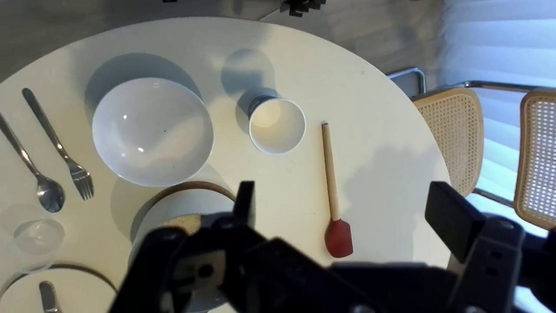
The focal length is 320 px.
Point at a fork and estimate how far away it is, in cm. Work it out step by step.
Pixel: (61, 148)
Opposite edges: (31, 90), (92, 197)
Size in the image = sqrt((92 - 31)^2 + (197 - 90)^2) = 123 px
Physical size ≈ 19.3 cm
Distance = focal length * physical size / size in the image = 320 * 19.3 / 123 = 50.2 cm
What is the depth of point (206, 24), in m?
0.506
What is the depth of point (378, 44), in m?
1.423
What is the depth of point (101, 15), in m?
1.087
